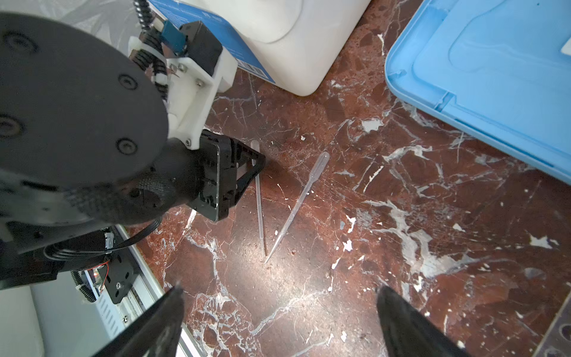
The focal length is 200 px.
**Range to the spot at pixel <335, 56> (meters)?**
0.238

**How far back from the lens is the spot at pixel <161, 281> (meters)?**
0.311

**Would the spot at pixel <458, 330> be farther from the viewpoint than the spot at pixel <355, 109>?**
No

**Please report the distance between the lens and the spot at pixel <187, 35>. Report lengths in meters.**
0.157

**How far would I have to move to get from the spot at pixel <355, 109> to the spot at pixel <161, 281> in a straight line (meters)?**
0.357

**How far back from the lens is the spot at pixel <342, 126> (meters)?**
0.234

